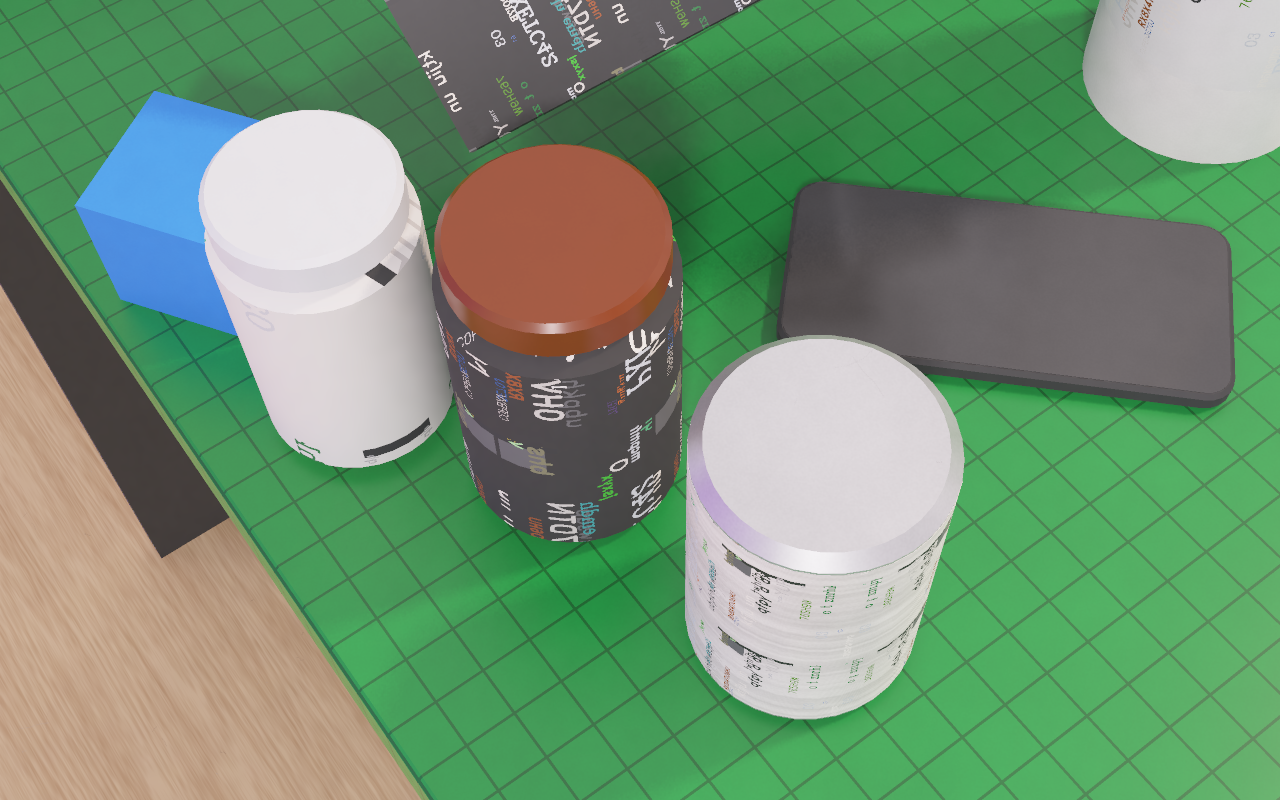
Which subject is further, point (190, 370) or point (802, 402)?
point (190, 370)

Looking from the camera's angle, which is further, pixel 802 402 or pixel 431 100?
pixel 431 100

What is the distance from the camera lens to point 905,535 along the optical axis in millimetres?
425

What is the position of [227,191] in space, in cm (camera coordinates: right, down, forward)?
(-12.0, -6.1, 48.1)

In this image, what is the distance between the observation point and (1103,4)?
623 mm

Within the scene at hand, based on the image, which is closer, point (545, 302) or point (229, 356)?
point (545, 302)

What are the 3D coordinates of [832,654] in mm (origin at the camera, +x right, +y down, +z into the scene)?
(54, 72, 468)

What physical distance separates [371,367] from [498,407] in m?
0.055

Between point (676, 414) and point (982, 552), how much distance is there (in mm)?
113

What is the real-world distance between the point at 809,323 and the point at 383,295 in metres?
0.165

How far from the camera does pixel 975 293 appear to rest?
589mm

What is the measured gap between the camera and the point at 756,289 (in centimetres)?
60.2

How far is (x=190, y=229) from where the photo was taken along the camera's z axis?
55.2 centimetres

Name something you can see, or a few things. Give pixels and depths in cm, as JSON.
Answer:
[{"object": "phone", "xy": [1015, 292], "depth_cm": 58.9}, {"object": "jar", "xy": [328, 285], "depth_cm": 47.6}]

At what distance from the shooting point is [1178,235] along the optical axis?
1.972 ft

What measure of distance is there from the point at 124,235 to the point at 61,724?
96.2 cm

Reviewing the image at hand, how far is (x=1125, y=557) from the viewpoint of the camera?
0.542m

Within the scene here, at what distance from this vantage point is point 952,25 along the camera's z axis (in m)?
0.669
